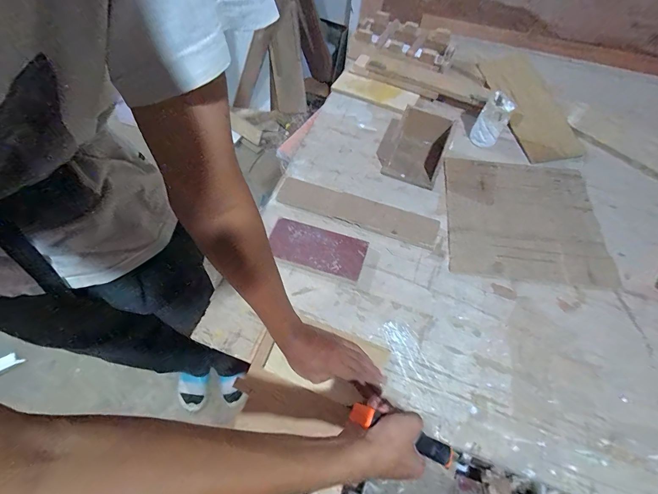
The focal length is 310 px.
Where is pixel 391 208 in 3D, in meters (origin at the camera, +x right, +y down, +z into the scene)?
(0.132, -0.080, 0.661)

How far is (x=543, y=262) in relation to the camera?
24.25 inches

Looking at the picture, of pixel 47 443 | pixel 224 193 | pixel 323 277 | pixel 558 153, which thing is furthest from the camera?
pixel 558 153

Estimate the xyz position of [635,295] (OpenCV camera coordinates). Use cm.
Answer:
(56.7, 9.0, 58.2)

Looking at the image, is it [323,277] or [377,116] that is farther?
[377,116]

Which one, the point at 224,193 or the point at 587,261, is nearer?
the point at 224,193

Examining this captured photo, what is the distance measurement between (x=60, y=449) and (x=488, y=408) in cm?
53.5

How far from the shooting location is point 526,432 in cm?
48.3

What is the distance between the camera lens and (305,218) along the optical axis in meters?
0.662

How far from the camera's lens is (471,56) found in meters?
0.901

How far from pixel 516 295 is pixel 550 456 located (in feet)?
0.821

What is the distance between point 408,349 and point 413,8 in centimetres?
132.5

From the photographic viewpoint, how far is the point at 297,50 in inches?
62.48

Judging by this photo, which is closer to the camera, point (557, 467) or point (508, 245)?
point (557, 467)

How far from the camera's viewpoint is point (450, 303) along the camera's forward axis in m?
0.583

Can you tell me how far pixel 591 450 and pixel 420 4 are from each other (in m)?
1.444

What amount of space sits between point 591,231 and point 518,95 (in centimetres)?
37.3

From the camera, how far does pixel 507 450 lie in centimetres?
47.1

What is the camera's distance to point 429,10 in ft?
3.955

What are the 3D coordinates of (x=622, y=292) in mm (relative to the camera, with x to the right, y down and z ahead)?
(545, 84, 586)

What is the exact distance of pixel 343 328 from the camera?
56.0 centimetres

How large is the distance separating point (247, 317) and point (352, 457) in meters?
0.323

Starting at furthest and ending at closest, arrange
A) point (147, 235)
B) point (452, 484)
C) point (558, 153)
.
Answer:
1. point (452, 484)
2. point (558, 153)
3. point (147, 235)
